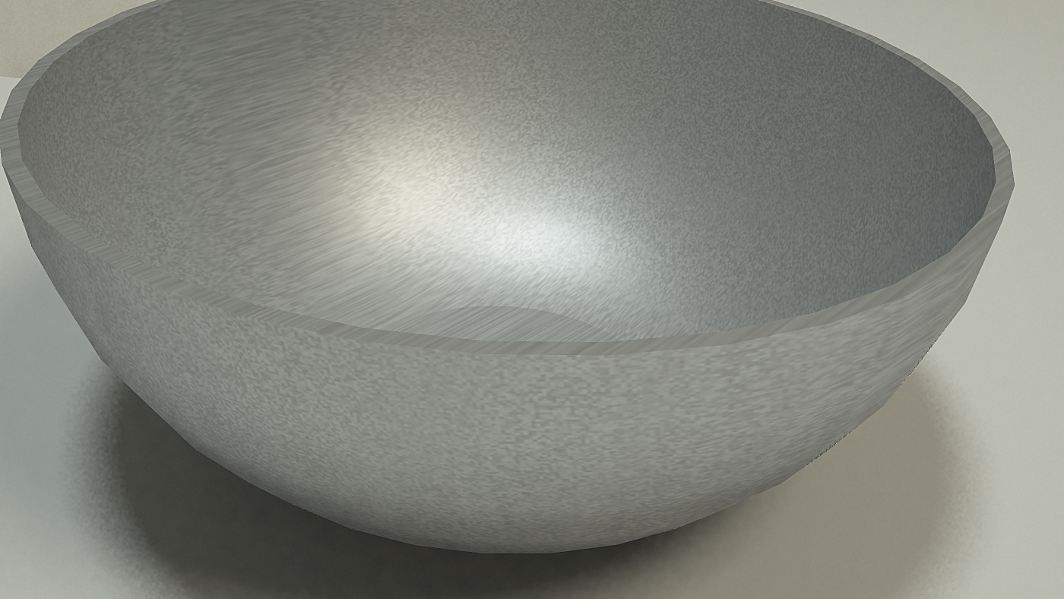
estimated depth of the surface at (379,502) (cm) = 17.0
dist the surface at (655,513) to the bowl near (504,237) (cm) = 13.7
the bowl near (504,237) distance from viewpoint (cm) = 30.2
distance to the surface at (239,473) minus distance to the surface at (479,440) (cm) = 3.2
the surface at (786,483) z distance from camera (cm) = 24.3
